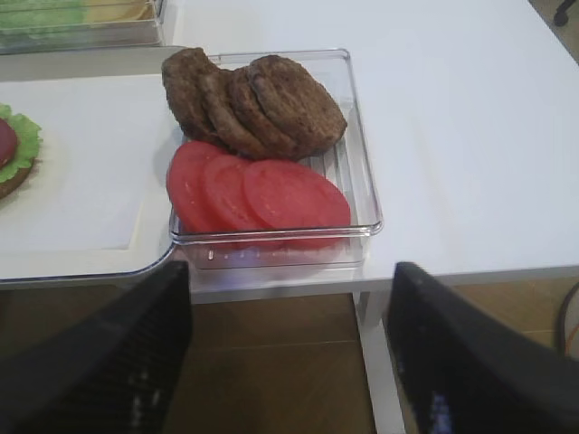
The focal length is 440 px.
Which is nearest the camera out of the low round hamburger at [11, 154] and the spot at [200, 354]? the low round hamburger at [11, 154]
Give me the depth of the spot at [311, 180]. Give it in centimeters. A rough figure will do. 33 cm
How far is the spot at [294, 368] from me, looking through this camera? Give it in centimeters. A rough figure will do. 105 cm
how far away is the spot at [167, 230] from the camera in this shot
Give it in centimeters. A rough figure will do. 33 cm
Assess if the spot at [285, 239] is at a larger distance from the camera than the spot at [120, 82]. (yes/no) no
